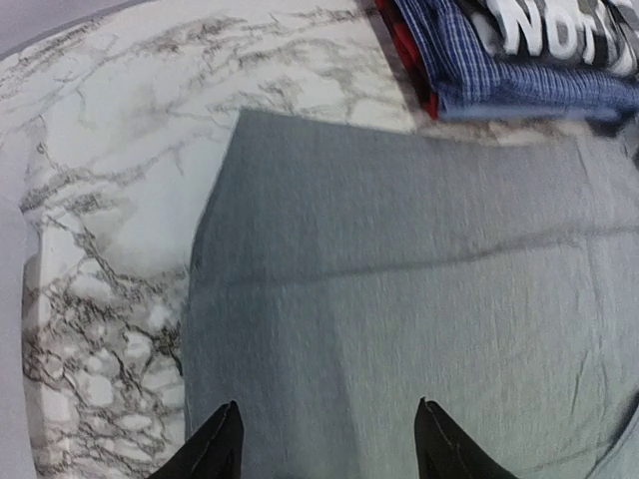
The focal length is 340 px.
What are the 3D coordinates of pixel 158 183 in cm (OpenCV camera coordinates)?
(-11.2, -4.2, 20.3)

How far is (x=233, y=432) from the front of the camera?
0.084 m

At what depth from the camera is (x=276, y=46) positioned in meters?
0.238

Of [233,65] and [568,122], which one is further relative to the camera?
[568,122]

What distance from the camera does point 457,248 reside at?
218 millimetres

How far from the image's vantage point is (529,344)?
208 millimetres

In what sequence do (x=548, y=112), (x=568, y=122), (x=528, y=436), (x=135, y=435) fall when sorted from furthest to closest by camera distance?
(x=568, y=122), (x=548, y=112), (x=528, y=436), (x=135, y=435)

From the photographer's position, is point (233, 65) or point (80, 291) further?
point (233, 65)

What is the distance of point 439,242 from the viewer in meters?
0.217

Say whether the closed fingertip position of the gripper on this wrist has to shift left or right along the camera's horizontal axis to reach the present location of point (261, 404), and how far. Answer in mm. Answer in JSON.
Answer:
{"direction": "left", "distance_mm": 39}

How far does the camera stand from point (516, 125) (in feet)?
0.824

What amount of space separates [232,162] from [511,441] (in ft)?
0.912

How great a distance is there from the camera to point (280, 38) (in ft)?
0.790

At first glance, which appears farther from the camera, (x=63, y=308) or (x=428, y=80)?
(x=428, y=80)

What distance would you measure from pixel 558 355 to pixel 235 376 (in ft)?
0.771

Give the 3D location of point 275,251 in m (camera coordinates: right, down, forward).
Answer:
(-0.031, 0.003, 0.203)

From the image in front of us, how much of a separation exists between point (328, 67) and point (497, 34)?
131 mm

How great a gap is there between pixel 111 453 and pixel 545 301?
12.88 inches

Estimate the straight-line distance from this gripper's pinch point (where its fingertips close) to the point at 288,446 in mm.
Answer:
107

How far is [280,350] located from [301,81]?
0.624 feet

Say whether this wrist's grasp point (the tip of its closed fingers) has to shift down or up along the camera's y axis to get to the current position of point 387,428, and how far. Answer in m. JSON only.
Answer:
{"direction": "down", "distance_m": 0.058}

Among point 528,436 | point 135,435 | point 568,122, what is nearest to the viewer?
point 135,435

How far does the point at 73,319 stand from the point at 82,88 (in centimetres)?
19.0

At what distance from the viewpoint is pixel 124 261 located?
190 mm

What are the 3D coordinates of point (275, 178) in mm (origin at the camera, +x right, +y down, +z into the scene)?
(-33, -44, 213)

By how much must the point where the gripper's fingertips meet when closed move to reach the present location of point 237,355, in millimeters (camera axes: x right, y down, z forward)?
(-53, 11, 93)

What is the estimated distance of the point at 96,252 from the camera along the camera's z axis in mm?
188
